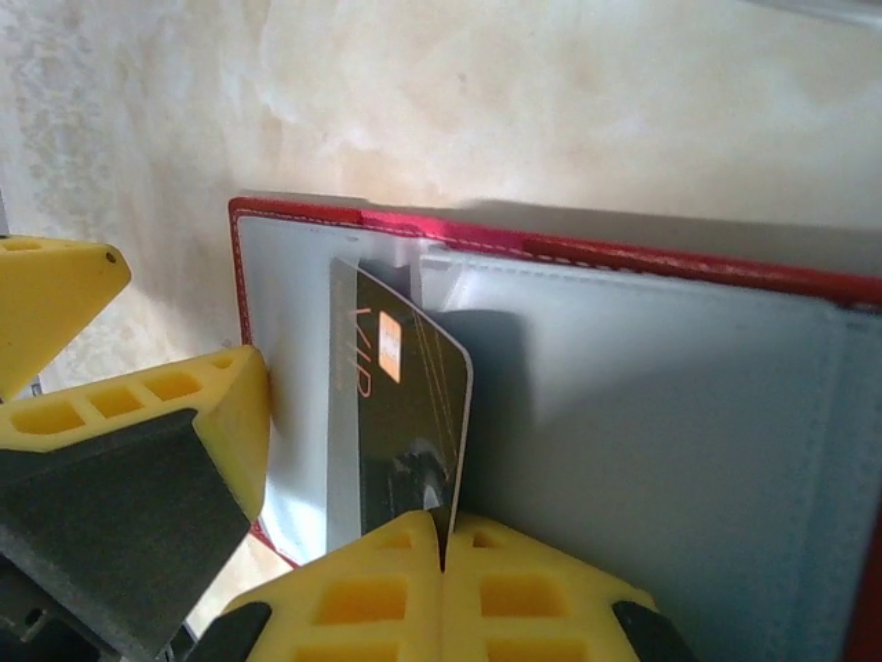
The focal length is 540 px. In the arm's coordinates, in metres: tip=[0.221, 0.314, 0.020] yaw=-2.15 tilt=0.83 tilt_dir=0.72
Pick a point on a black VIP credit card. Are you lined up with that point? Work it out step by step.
Black VIP credit card: pixel (400, 393)
Going straight down, the gripper lands at: (472, 525)
Offset right in the image ≈ -0.014 m
Offset up in the image ≈ 0.022 m
Image right, in the arm's axes = (cos(yaw), sin(yaw)) = (cos(-2.15), sin(-2.15)) = (-0.547, -0.837)
Image up, in the arm's axes = (-sin(yaw), cos(yaw)) = (0.837, -0.547)
Move = offset right × image right + offset up × image up = -0.014 × (-0.547, -0.837) + 0.022 × (0.837, -0.547) = (0.026, 0.000) m
Goal = tip + move = (0.221, 0.314) + (0.026, 0.000) = (0.247, 0.314) m
Distance to move = √(0.026² + 0.000²) = 0.026 m
Lined up (within 0.02 m)? 0.026 ≥ 0.02, so no
